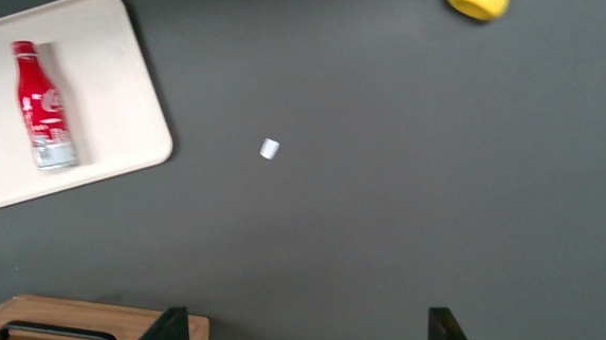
object length the bottle - 0.190 m.
depth at the tray - 0.603 m.
